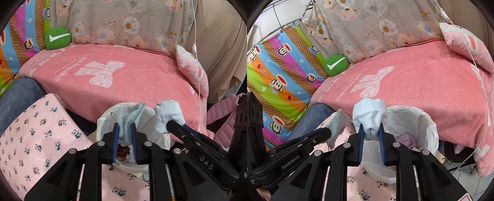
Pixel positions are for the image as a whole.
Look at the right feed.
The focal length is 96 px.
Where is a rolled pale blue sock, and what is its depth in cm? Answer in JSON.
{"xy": [370, 111], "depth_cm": 11.1}
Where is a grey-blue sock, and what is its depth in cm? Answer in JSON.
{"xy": [338, 120], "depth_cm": 15.6}
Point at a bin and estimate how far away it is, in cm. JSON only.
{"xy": [429, 120], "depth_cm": 23.1}
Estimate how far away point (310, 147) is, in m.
0.09
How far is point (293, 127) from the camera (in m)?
0.84
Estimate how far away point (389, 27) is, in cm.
62.2
